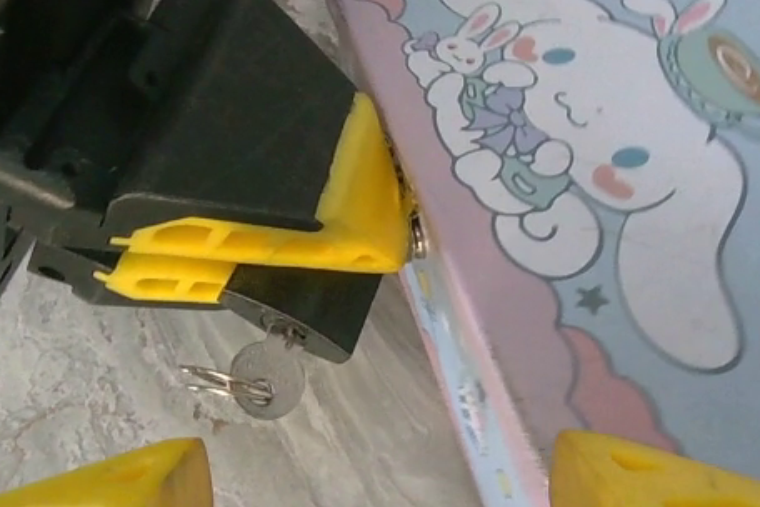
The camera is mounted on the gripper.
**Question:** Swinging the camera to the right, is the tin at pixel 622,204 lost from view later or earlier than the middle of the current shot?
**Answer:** later

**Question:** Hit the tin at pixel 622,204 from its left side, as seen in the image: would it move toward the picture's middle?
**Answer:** no

